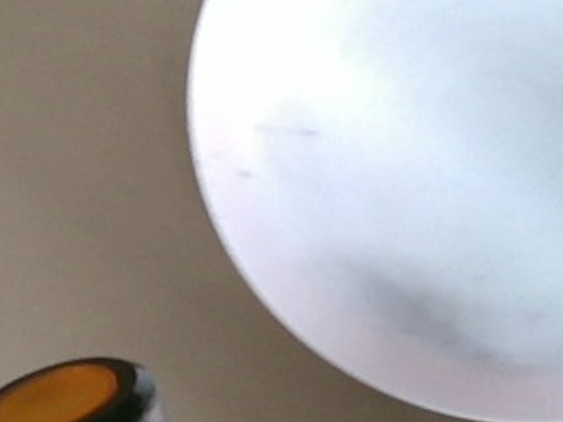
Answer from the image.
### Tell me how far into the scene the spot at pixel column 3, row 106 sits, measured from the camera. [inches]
It's 12.9 in away.

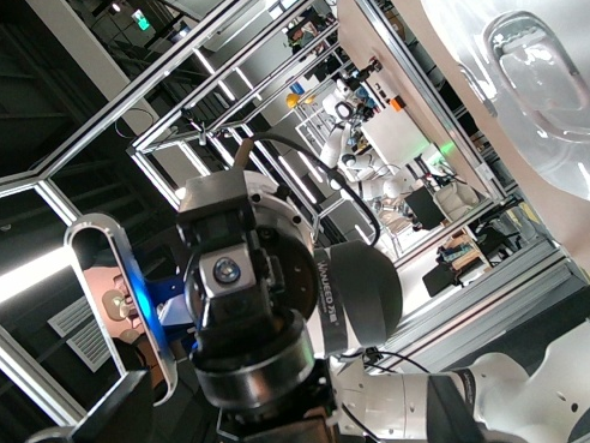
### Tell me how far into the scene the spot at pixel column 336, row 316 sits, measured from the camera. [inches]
It's 14.3 in away.

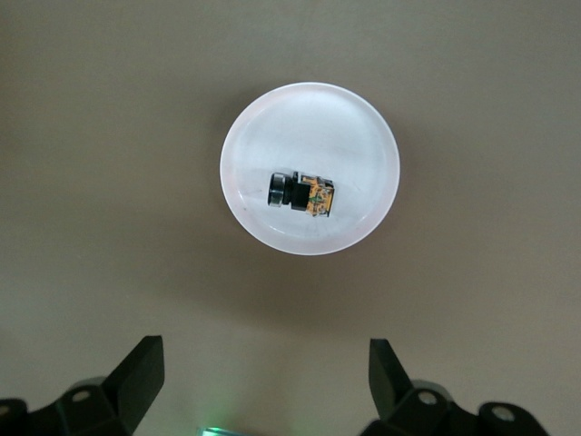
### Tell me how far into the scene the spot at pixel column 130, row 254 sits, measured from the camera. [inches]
It's 17.3 in away.

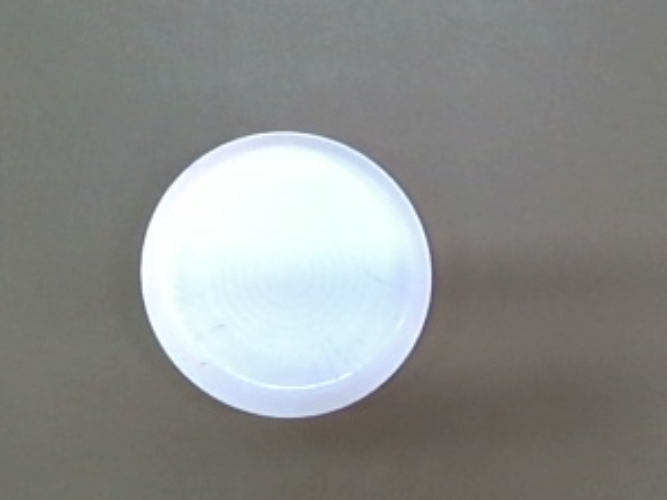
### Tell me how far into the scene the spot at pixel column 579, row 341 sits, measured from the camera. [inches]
It's 22.1 in away.

